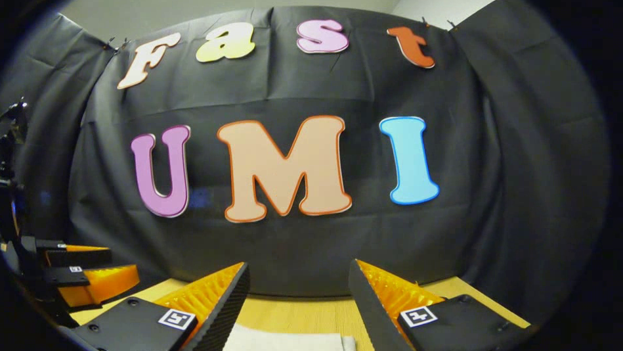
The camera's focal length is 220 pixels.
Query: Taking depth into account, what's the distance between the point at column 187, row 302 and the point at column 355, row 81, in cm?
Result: 69.9
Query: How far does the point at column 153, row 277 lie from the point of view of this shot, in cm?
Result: 63.4
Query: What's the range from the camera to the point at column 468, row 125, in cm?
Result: 54.4
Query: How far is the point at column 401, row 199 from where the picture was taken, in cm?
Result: 58.5
